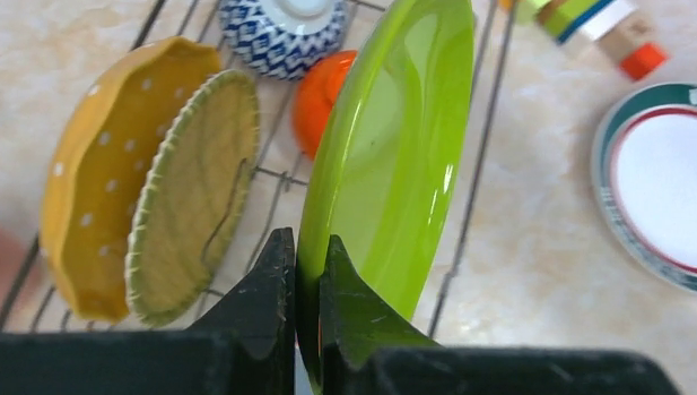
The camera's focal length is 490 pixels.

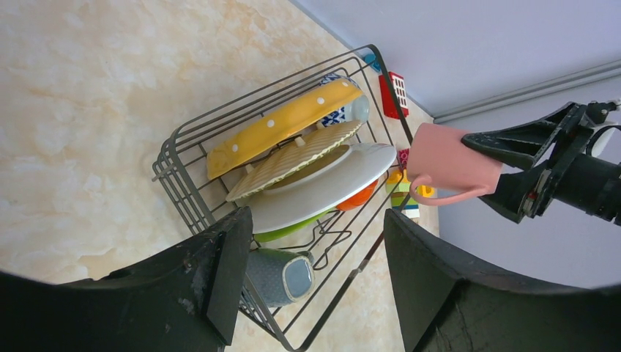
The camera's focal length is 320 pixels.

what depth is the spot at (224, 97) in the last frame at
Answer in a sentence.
The depth at the spot at (224, 97) in the last frame is 429 mm.
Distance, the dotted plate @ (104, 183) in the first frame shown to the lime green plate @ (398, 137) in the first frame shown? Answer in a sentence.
The distance separating the dotted plate @ (104, 183) in the first frame shown and the lime green plate @ (398, 137) in the first frame shown is roughly 181 mm.
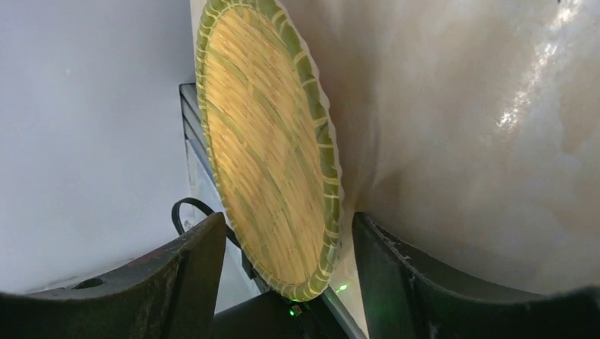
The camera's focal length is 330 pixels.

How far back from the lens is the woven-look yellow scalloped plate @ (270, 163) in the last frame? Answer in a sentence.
The woven-look yellow scalloped plate @ (270, 163) in the last frame sits 202 mm from the camera.
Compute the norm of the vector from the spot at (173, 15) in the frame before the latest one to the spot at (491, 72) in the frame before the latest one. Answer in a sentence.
The actual distance between the spot at (173, 15) in the frame before the latest one and the spot at (491, 72) in the frame before the latest one is close to 718 mm.
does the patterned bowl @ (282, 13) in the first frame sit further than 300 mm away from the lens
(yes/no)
Yes
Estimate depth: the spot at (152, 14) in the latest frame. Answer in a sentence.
From the lens, the spot at (152, 14) in the latest frame is about 343 mm away.
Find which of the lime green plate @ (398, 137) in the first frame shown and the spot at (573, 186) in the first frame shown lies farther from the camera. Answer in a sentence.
Between the lime green plate @ (398, 137) in the first frame shown and the spot at (573, 186) in the first frame shown, the one lying at greater depth is the spot at (573, 186) in the first frame shown.
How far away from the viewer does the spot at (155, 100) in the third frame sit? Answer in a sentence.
The spot at (155, 100) in the third frame lies at roughly 397 mm from the camera.
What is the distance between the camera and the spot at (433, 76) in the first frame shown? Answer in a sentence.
Judging by eye, the spot at (433, 76) in the first frame shown is 196 mm from the camera.
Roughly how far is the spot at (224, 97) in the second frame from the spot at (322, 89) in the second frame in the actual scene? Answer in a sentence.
The Euclidean distance from the spot at (224, 97) in the second frame to the spot at (322, 89) in the second frame measures 195 mm.
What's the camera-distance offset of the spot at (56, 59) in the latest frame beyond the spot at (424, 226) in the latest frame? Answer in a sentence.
How much farther the spot at (56, 59) in the latest frame is than the spot at (424, 226) in the latest frame from the camera: 205 mm.
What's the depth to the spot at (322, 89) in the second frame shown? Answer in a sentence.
The camera sees the spot at (322, 89) in the second frame shown at a depth of 287 mm.
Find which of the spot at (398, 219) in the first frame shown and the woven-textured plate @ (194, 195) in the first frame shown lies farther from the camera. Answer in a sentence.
Of the pair the spot at (398, 219) in the first frame shown and the woven-textured plate @ (194, 195) in the first frame shown, the one farther out is the woven-textured plate @ (194, 195) in the first frame shown.
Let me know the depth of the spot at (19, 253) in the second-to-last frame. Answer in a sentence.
From the lens, the spot at (19, 253) in the second-to-last frame is about 260 mm away.
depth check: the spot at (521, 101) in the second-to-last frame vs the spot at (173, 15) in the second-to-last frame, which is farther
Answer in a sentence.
Of the pair the spot at (521, 101) in the second-to-last frame and the spot at (173, 15) in the second-to-last frame, the one farther out is the spot at (521, 101) in the second-to-last frame.
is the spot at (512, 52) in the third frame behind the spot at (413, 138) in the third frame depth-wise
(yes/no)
No
